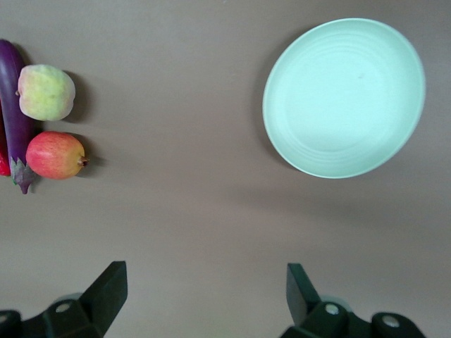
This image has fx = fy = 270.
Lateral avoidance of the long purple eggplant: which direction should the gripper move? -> right
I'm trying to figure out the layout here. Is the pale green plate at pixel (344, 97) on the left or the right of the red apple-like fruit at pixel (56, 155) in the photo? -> right
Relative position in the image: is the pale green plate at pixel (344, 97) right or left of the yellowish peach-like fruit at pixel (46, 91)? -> right
